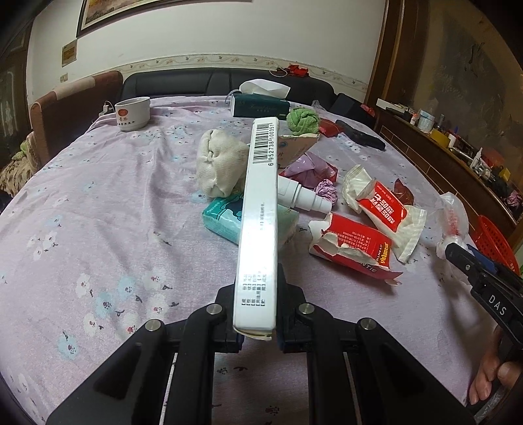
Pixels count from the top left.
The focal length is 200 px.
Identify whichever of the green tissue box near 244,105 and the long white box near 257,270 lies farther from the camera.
green tissue box

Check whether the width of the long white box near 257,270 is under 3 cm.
yes

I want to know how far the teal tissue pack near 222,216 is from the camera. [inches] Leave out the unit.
6.5

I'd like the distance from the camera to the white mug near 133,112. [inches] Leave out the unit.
12.5

